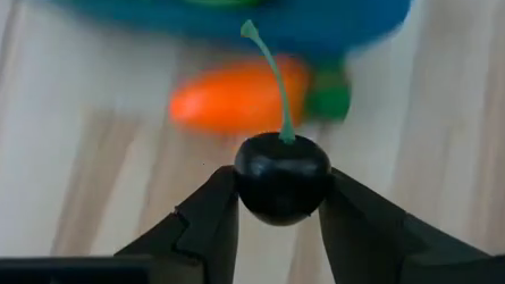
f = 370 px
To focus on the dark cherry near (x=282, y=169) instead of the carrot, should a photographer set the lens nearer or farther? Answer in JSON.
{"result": "nearer"}
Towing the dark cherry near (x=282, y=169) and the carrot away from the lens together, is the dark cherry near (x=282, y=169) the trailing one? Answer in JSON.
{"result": "yes"}
